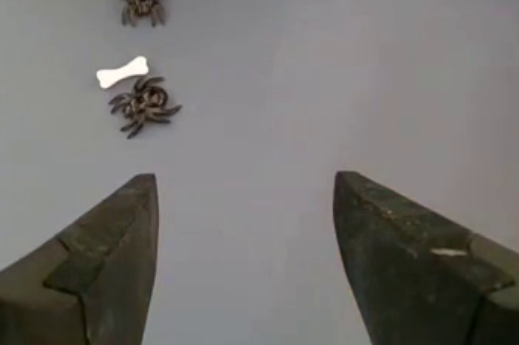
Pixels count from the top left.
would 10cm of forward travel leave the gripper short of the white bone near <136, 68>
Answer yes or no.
yes
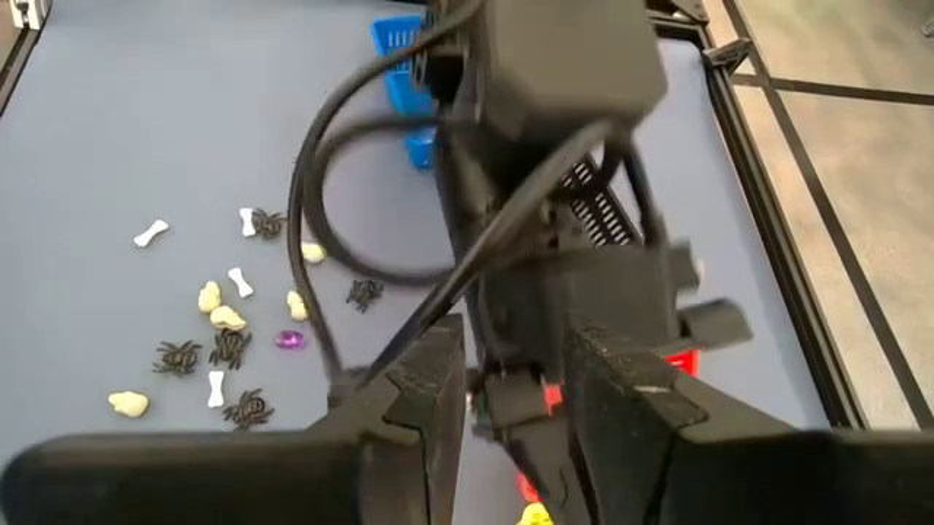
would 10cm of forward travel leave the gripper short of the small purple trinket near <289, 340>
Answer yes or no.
yes
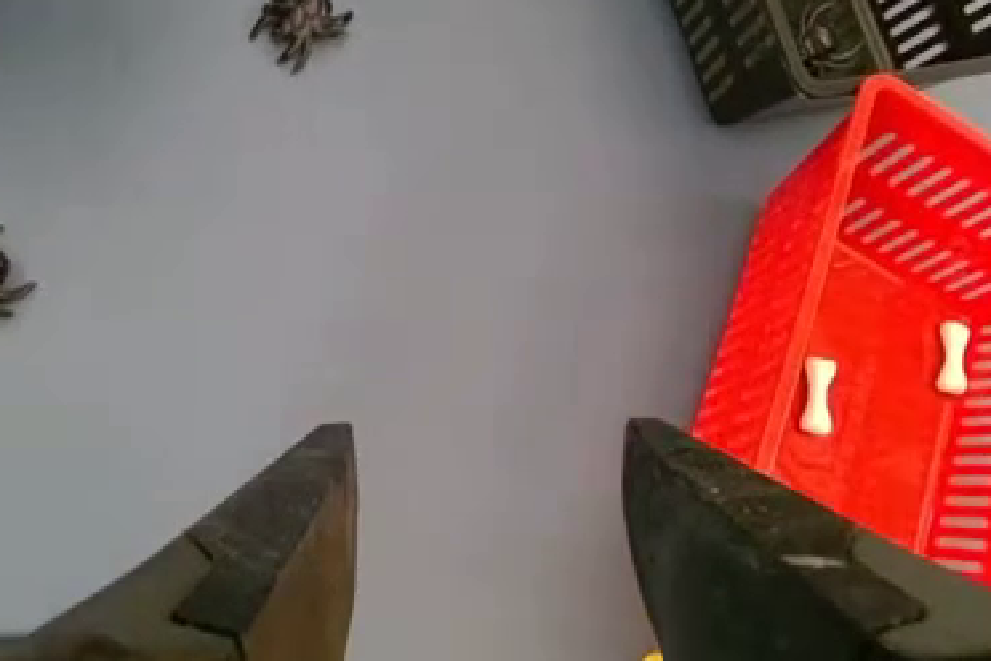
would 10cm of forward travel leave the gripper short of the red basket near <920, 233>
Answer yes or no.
yes
